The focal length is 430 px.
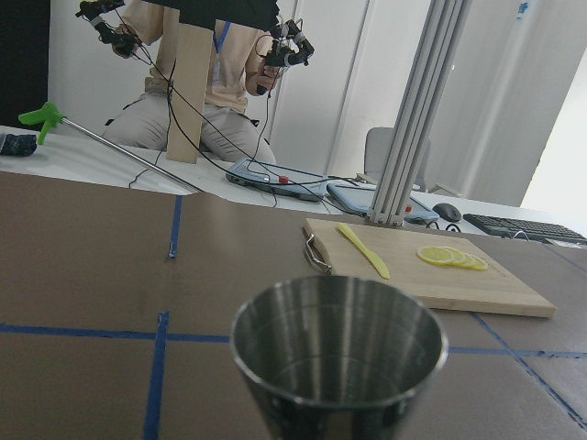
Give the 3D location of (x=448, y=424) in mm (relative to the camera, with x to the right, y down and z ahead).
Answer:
(134, 177, 372)

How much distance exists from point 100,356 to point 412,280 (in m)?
0.407

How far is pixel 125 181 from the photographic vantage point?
1066mm

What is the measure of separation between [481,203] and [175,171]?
1.178 m

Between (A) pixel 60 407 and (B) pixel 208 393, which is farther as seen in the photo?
(B) pixel 208 393

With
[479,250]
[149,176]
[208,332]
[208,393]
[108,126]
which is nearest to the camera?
[208,393]

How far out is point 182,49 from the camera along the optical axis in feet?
3.991

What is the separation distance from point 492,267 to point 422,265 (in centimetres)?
14.4

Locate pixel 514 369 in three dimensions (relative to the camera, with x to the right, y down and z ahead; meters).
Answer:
(0.244, 0.164, 0.472)

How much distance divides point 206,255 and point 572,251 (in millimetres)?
844

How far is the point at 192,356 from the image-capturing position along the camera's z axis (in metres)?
0.385

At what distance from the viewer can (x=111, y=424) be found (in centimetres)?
30.2

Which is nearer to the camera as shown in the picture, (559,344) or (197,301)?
(197,301)

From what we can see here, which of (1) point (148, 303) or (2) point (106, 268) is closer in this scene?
(1) point (148, 303)

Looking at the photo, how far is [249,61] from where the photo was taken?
173.2 centimetres

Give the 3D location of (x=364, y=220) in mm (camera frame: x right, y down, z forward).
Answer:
(137, -4, 826)

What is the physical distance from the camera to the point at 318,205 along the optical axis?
47.31 inches

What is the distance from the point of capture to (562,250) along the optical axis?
3.129 feet

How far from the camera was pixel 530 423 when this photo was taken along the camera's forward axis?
15.63 inches

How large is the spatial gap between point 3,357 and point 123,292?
0.426 feet

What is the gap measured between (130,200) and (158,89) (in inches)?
45.81

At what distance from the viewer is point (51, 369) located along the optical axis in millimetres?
337

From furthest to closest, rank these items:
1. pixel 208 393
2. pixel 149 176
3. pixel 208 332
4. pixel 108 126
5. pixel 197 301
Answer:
pixel 108 126 → pixel 149 176 → pixel 197 301 → pixel 208 332 → pixel 208 393
